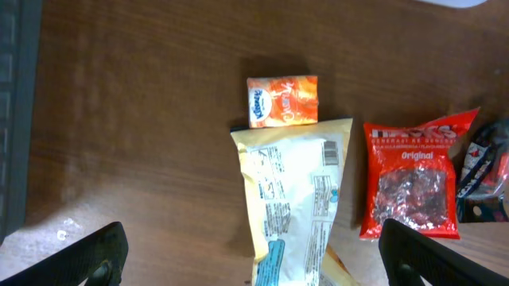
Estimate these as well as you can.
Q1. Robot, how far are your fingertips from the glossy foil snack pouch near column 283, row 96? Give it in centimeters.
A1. 19.5

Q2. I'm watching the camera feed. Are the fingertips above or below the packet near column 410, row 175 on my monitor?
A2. below

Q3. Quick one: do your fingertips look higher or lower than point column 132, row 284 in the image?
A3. higher

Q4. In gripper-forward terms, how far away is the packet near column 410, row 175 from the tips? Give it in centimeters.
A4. 16.7

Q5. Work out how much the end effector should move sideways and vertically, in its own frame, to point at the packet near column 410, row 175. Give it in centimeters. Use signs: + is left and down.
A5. (-17.1, 8.3)

